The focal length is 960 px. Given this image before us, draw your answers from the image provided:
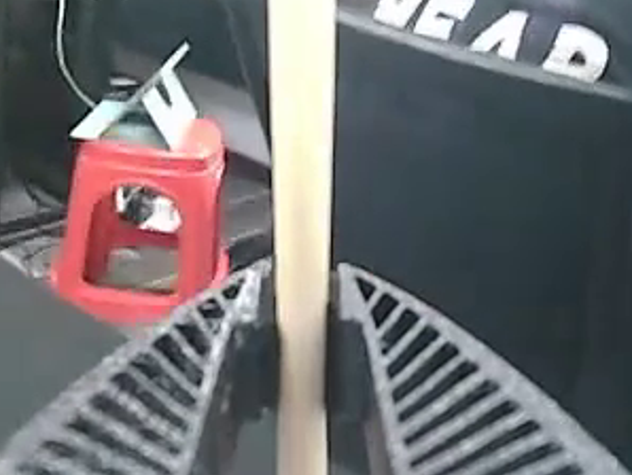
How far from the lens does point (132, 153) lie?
1566 mm

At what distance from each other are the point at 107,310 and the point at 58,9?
0.654 m

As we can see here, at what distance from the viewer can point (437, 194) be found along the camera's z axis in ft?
2.227

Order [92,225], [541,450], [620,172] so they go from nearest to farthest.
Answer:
[541,450] → [620,172] → [92,225]

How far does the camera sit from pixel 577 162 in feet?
1.934

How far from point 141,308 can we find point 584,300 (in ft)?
3.654

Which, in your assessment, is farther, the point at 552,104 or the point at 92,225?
the point at 92,225

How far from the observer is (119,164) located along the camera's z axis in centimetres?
157.5

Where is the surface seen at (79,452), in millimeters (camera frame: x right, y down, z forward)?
(-23, 20, 97)

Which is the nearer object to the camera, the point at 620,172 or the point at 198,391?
the point at 198,391

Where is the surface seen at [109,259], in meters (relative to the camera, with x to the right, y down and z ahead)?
(-0.377, 0.038, 1.797)

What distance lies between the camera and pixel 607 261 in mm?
610

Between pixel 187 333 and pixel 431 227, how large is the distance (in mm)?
586

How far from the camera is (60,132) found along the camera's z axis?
2.015m

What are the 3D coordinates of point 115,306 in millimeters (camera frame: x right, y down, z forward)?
(-331, 112, 1640)

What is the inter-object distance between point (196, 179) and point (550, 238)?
0.989m

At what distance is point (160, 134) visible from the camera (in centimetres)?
162.5

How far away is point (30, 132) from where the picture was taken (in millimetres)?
2064

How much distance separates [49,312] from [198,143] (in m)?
1.043

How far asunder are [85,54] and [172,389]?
1960 mm

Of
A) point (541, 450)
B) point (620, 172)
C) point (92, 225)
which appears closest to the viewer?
point (541, 450)

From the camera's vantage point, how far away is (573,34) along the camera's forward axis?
26.68 inches

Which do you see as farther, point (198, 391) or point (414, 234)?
point (414, 234)
